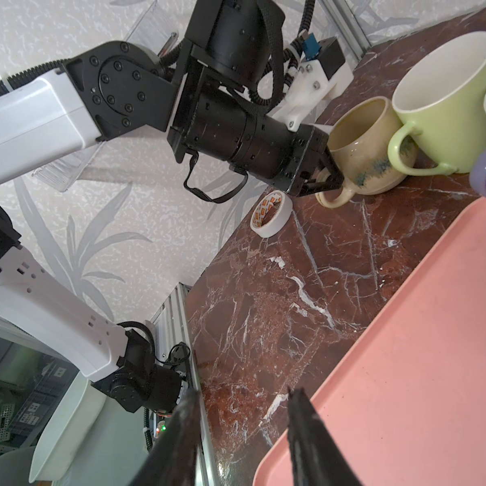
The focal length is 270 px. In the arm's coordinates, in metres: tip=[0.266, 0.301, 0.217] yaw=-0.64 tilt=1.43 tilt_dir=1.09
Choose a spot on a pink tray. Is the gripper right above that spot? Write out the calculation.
Pink tray: pixel (483, 387)
Where the gripper would land: below the image
Gap right in the image ≈ 0.053 m
Gap up in the image ≈ 0.053 m
Image right, in the arm's axes = (cos(yaw), sin(yaw)) = (cos(-0.64), sin(-0.64)) = (0.802, -0.597)
Image up, in the arm's axes = (-sin(yaw), cos(yaw)) = (0.597, 0.802)
Move = gap right × image right + gap up × image up = 0.053 × (0.802, -0.597) + 0.053 × (0.597, 0.802) = (0.074, 0.011) m
New position = tip + move = (0.266, 0.301) + (0.074, 0.011) = (0.340, 0.312) m
Distance to move = √(0.074² + 0.011²) = 0.075 m
Lined up (within 0.02 m)? 0.075 ≥ 0.02, so no
